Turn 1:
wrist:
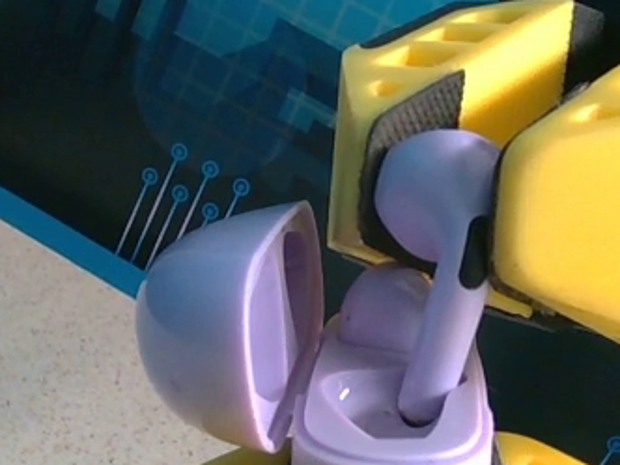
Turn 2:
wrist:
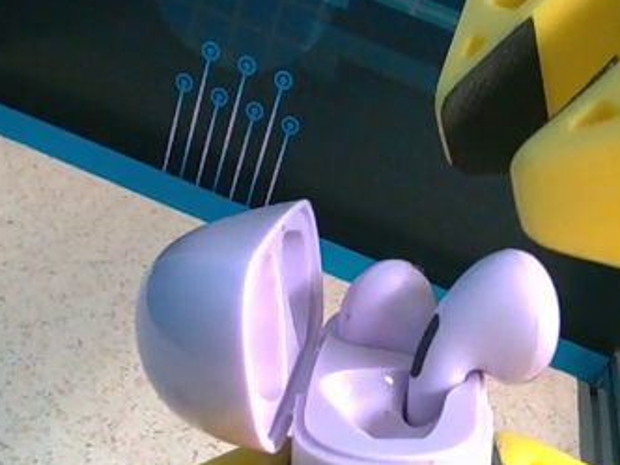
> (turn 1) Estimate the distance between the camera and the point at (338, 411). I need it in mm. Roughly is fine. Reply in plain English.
It's about 71 mm away.
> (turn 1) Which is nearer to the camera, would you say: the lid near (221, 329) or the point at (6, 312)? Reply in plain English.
The lid near (221, 329) sits closer.
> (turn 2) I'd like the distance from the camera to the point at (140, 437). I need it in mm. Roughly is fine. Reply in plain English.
About 446 mm.
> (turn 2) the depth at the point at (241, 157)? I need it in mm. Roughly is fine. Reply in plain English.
The point at (241, 157) sits about 713 mm away.
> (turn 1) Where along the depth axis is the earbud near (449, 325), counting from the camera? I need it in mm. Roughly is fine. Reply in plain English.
I'd estimate 75 mm.
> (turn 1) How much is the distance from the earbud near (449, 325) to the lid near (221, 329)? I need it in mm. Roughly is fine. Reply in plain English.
About 24 mm apart.
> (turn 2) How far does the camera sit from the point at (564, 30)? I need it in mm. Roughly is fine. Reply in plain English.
Estimated at 118 mm.
